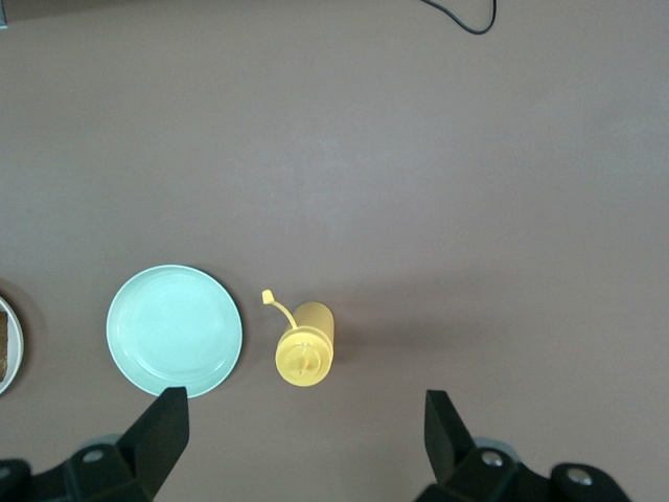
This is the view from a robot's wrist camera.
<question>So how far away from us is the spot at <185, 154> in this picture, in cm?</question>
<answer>58.7 centimetres.</answer>
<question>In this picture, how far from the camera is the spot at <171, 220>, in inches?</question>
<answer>23.4 inches.</answer>
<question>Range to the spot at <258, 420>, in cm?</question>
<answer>61.9 centimetres.</answer>
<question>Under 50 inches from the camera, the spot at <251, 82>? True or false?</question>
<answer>True.</answer>
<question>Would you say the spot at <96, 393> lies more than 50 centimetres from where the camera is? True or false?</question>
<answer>True.</answer>
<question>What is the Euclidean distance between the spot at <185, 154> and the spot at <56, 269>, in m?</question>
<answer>0.263 metres.</answer>
